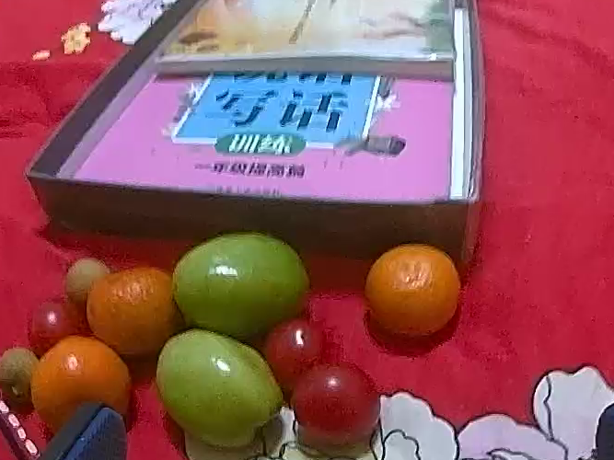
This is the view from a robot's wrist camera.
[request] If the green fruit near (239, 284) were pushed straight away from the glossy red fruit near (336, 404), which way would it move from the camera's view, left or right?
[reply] left
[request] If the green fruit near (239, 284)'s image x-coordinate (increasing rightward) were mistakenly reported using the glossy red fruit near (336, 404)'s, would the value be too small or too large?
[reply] too large
